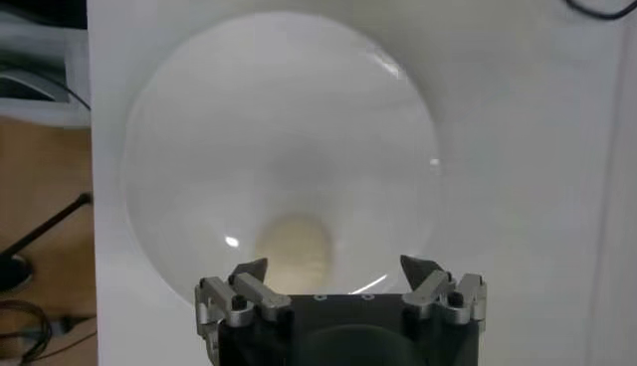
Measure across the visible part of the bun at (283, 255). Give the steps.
Real size ≈ 8.0 cm
Opposite edges: (256, 255), (330, 255)
Size in the image = 330 - 256 = 74 px
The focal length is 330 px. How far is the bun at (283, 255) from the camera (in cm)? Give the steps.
Distance from the camera = focal length × real size / size in the image = 330 × 8.0 / 74 = 35.7 cm
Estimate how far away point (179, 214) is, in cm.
32.7
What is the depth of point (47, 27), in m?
0.718
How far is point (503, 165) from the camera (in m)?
0.380
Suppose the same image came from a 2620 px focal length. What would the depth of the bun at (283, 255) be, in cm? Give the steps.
Distance from the camera = focal length × real size / size in the image = 2620 × 8.0 / 74 = 283.2 cm
